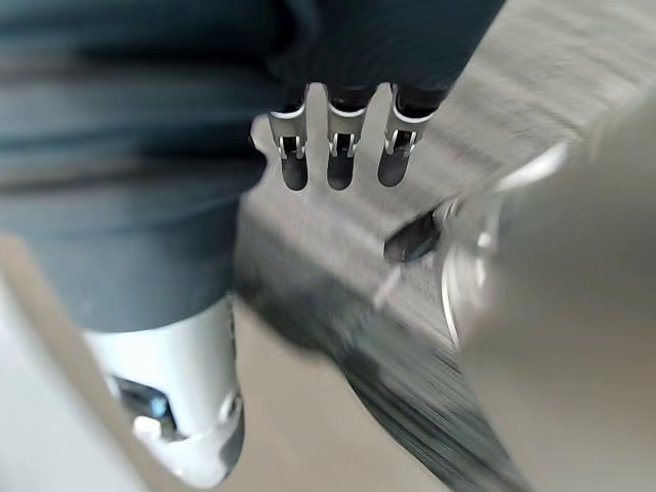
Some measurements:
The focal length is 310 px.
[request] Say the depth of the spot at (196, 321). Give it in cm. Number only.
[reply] 7.6
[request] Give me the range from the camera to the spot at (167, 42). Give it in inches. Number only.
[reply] 1.7
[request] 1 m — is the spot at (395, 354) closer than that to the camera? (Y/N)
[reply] Y
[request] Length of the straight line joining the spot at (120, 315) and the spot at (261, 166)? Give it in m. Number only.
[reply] 0.046
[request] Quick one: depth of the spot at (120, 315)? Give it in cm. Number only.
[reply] 6.9
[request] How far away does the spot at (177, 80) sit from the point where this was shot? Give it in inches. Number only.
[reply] 1.8
